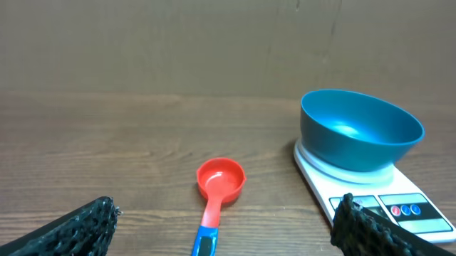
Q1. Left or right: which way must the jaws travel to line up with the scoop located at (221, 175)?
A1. left

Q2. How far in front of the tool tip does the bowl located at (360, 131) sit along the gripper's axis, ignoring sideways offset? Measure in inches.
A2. 12 inches

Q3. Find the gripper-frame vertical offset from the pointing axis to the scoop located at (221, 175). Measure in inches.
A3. 6 inches down

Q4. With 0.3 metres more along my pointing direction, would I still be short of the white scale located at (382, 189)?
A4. no

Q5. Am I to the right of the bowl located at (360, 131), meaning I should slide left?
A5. no

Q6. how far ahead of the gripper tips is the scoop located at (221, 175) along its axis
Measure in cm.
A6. 21 centimetres

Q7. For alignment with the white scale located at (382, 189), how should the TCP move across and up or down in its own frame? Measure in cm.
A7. 22 centimetres to the right; 15 centimetres down

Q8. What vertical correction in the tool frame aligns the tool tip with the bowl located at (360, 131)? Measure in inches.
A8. 4 inches down

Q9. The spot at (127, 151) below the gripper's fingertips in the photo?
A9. no

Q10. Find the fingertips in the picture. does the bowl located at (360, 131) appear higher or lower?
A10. higher

